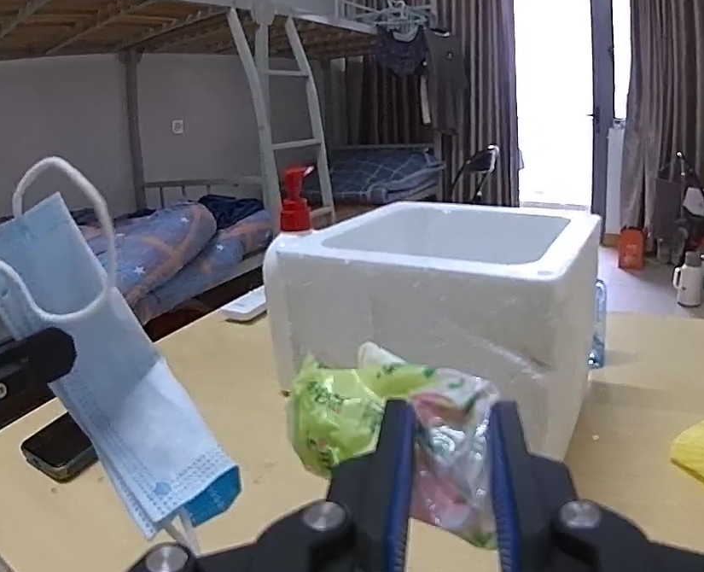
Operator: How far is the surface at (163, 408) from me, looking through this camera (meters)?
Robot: 0.18 m.
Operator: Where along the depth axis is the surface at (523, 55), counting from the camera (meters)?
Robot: 3.51 m.
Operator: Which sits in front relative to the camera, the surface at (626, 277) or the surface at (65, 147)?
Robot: The surface at (65, 147).
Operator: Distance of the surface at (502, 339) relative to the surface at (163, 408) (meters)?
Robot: 0.17 m.
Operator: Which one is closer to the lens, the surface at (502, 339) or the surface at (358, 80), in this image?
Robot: The surface at (502, 339).
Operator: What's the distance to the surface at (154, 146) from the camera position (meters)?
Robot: 2.78 m.
